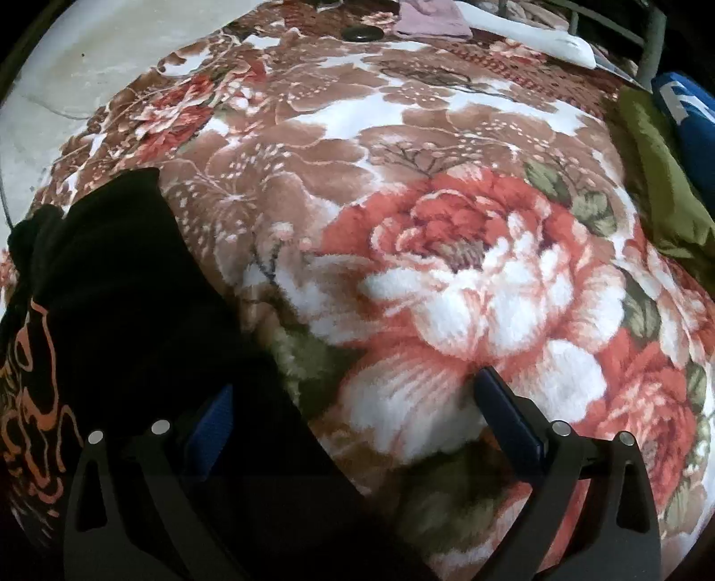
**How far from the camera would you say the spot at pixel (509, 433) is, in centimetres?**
Depth: 7.4 cm.

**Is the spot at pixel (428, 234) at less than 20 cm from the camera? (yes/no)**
Yes

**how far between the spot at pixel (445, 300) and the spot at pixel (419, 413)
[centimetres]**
5.1 cm

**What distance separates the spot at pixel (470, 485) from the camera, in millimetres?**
That's 83 mm.

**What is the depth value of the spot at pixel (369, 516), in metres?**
I'd estimate 0.082 m.

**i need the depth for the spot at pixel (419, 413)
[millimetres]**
101 mm.

